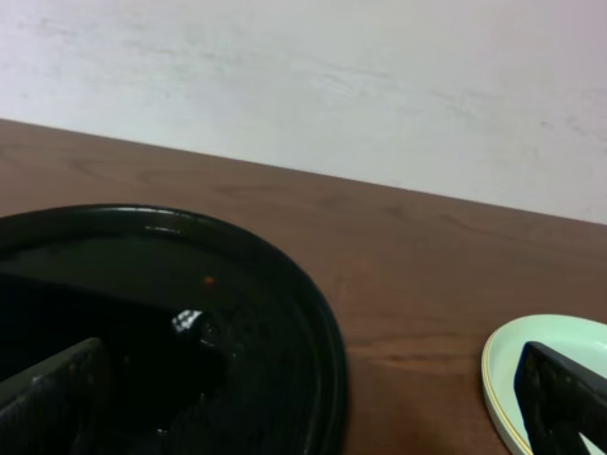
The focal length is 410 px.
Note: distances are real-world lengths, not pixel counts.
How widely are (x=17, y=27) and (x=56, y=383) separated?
66.5 centimetres

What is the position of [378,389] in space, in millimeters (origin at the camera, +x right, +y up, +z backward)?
(54, -117, -295)

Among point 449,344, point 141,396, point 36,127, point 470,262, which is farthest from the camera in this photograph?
point 36,127

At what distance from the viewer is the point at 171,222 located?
0.415 meters

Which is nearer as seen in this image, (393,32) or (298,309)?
(298,309)

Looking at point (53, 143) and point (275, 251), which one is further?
point (53, 143)

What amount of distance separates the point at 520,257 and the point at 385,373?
0.887ft

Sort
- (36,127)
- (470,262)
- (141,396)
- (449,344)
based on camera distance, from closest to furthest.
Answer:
1. (141,396)
2. (449,344)
3. (470,262)
4. (36,127)

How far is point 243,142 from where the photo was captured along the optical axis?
602mm

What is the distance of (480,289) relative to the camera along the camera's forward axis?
416 mm

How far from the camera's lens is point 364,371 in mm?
306

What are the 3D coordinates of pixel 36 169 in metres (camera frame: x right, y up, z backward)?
(-0.328, 0.072, -0.505)

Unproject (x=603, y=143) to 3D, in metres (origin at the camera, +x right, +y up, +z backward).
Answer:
(0.410, 0.114, -0.551)

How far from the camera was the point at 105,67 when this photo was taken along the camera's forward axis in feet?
1.869

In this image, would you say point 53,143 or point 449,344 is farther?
point 53,143

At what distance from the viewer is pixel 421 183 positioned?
60.5cm

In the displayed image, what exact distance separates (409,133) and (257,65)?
0.745ft

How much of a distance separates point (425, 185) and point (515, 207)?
0.139 metres

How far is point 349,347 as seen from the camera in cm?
32.6

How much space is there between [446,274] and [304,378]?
21.4cm

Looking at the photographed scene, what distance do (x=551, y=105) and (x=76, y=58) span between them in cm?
64.7

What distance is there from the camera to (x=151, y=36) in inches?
21.37

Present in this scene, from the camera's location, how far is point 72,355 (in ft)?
0.257
